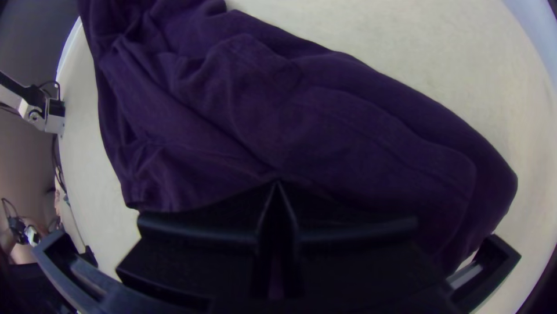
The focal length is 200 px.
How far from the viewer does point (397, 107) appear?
0.089 metres

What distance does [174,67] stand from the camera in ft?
0.431

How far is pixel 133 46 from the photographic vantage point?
0.153m

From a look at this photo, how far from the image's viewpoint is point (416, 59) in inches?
3.93

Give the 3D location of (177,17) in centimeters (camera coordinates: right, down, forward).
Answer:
(-9.5, -10.8, 14.5)

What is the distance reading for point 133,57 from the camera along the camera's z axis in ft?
0.495

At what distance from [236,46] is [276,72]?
32 millimetres

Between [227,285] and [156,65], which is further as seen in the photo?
[156,65]

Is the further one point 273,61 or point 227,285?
point 273,61

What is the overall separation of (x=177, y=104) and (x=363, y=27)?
13.6 centimetres

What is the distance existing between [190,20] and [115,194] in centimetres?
20.3

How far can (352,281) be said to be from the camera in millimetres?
30

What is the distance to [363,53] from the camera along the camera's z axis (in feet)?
0.360

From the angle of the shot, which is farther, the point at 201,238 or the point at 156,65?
the point at 156,65

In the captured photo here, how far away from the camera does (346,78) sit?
99 millimetres

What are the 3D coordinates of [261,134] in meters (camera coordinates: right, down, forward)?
(-0.009, 0.000, 0.100)

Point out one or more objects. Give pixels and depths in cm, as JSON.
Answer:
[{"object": "shirt", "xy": [250, 104], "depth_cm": 10.2}]

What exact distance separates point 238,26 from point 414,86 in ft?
0.397
